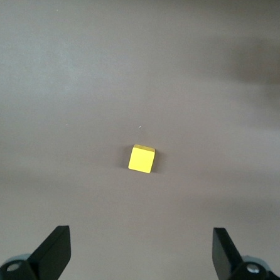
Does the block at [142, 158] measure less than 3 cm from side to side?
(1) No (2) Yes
(1) No
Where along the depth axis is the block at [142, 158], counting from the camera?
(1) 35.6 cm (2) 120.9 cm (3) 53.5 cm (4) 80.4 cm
(3) 53.5 cm
